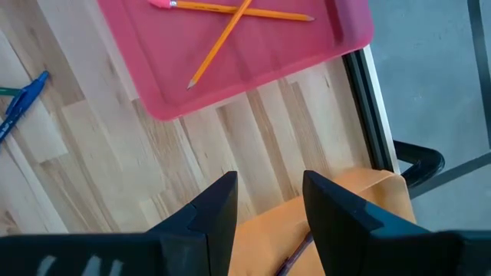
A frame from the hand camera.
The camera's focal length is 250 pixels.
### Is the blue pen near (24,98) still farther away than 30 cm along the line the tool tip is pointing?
no

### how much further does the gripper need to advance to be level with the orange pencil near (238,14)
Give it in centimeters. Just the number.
22.9

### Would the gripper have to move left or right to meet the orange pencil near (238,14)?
left

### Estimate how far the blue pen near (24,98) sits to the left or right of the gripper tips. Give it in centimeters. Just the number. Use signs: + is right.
-25.8

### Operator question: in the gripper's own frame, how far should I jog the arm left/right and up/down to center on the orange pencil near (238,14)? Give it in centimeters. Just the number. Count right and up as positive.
-2.5, 9.0

